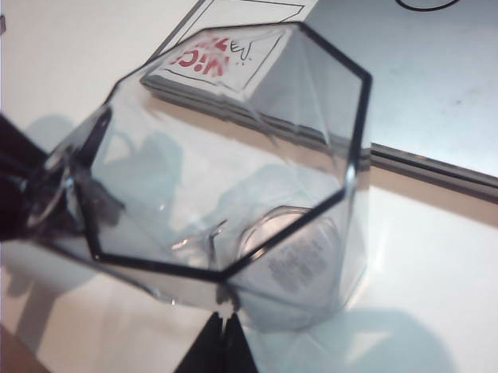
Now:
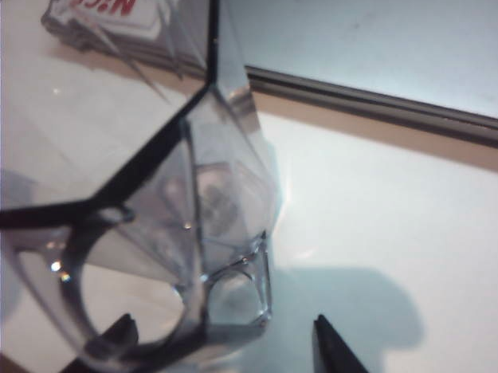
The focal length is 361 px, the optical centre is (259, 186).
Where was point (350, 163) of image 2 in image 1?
[448, 244]
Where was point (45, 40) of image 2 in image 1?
[138, 91]
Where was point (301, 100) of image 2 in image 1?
[393, 170]
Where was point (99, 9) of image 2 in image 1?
[195, 69]
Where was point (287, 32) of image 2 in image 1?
[382, 103]
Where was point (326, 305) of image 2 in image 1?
out of view
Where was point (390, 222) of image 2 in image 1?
[497, 315]
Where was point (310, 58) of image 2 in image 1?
[407, 132]
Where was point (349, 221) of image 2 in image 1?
[449, 309]
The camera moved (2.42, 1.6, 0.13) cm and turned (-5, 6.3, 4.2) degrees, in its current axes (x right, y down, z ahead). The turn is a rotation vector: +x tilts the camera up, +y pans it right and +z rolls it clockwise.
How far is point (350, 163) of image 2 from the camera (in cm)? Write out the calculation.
Same point in image 1: (448, 244)
Lens distortion: small
Without the rotation = (448, 244) rotated by (5, -6.3, -4.2) degrees = (401, 198)
Parallax in x = 401 - 350 = 51 px
Pixels from centre = 401 - 259 = 142 px
Depth = (focal length × move right - pixels from centre × move ahead) / parallax = (361 × 2.42 - 142 × 0.13) / 51 = (873.62 - 18.46) / 51 = 855.16 / 51 = 16.8 cm
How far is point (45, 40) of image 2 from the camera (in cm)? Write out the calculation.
Same point in image 1: (138, 91)
Lens distortion: small
Without the rotation = (138, 91) rotated by (5, -6.3, -4.2) degrees = (79, 63)
Parallax in x = 79 - 45 = 34 px
Pixels from centre = 79 - 259 = -180 px
Depth = (focal length × move right - pixels from centre × move ahead) / parallax = (361 × 2.42 - (-180) × 0.13) / 34 = (873.62 - (-23.4)) / 34 = 897.02 / 34 = 26.4 cm
